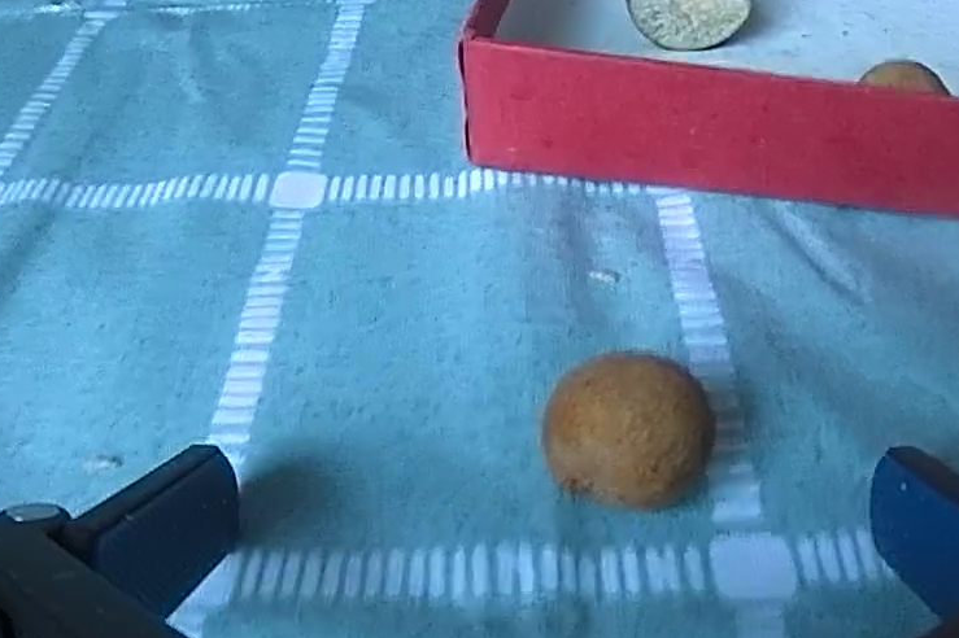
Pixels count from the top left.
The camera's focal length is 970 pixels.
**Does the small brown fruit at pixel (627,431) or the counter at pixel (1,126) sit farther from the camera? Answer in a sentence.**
Between the counter at pixel (1,126) and the small brown fruit at pixel (627,431), the one that lies farther from the camera is the counter.

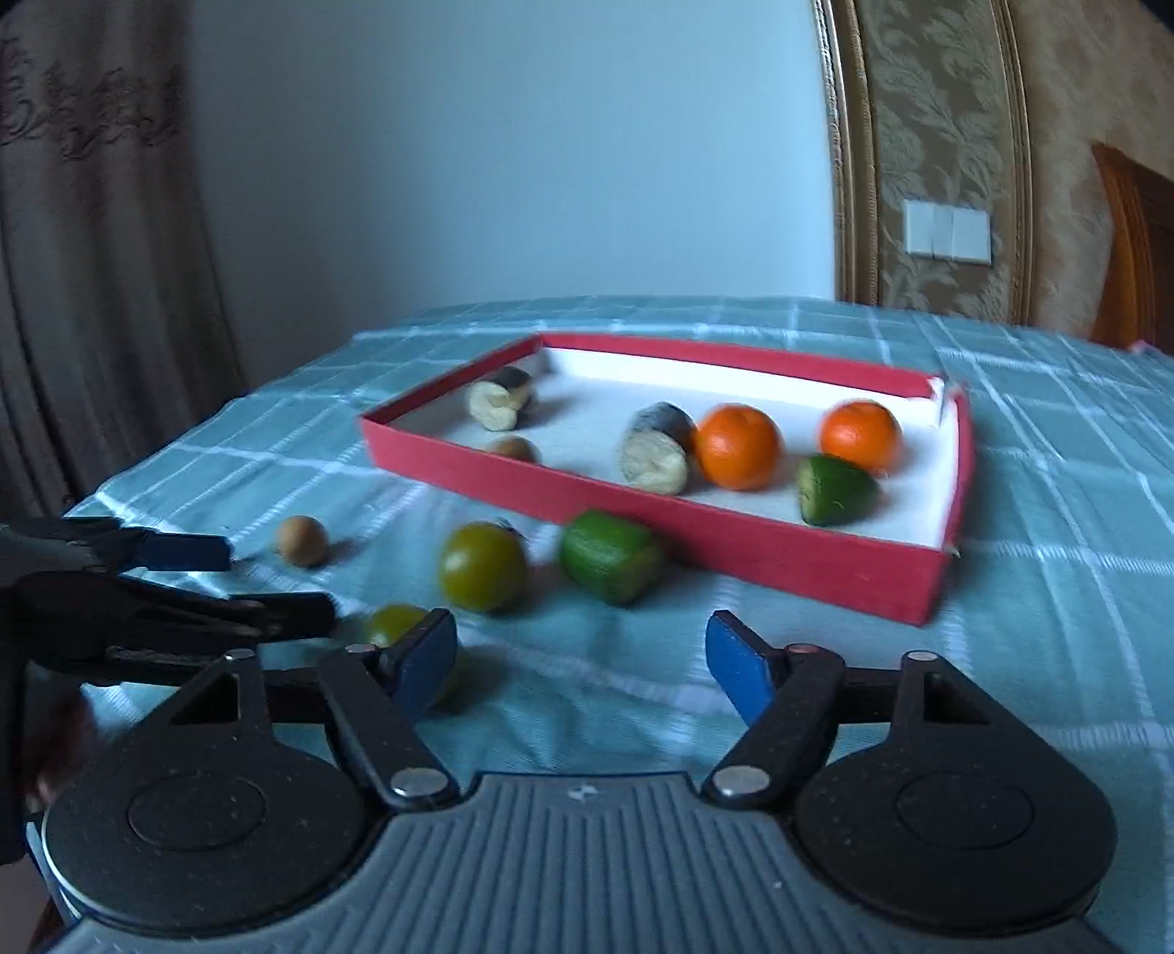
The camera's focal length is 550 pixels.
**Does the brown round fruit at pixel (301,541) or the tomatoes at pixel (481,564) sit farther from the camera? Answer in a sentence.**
Between the tomatoes at pixel (481,564) and the brown round fruit at pixel (301,541), the one that lies farther from the camera is the brown round fruit.

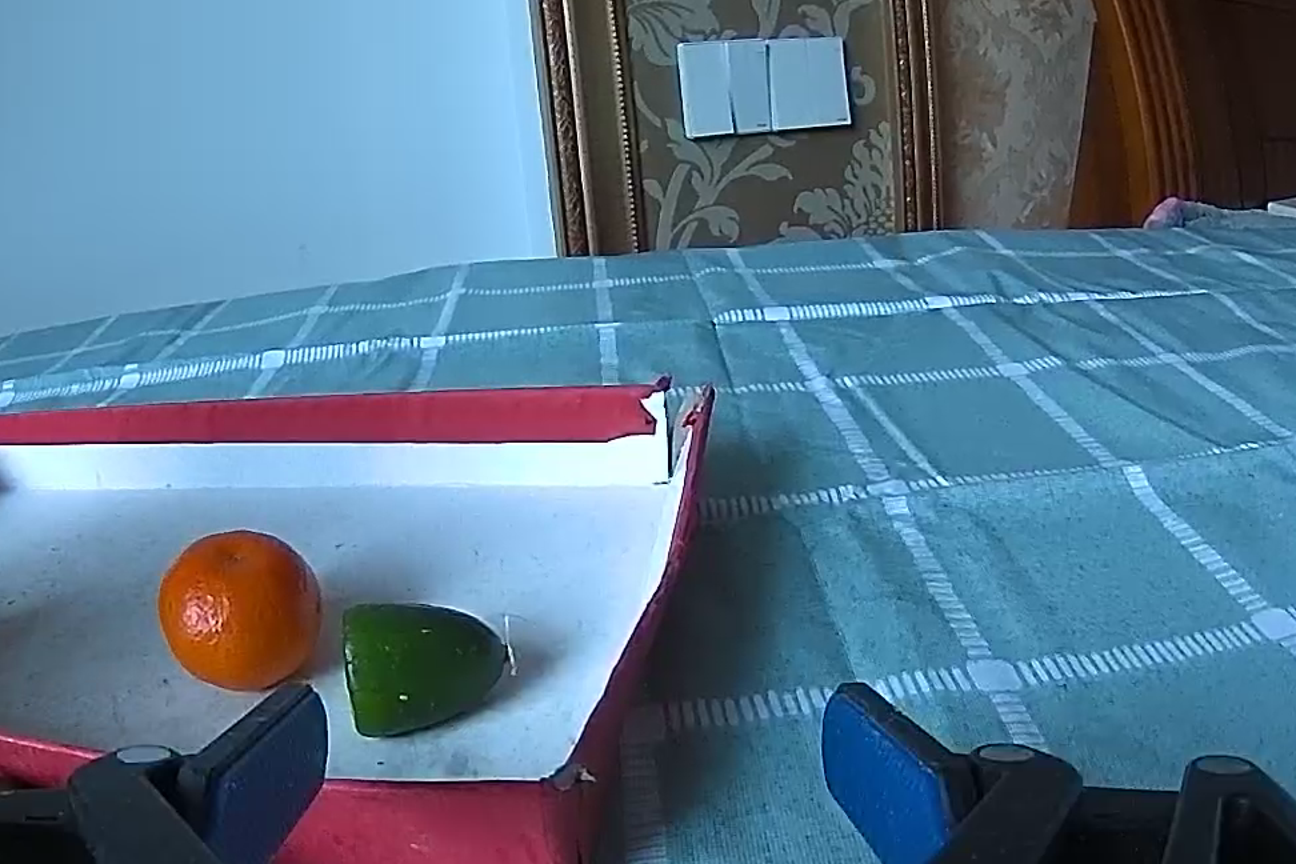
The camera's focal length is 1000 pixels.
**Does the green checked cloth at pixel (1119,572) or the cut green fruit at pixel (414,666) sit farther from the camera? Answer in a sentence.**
Between the cut green fruit at pixel (414,666) and the green checked cloth at pixel (1119,572), the one that lies farther from the camera is the green checked cloth.

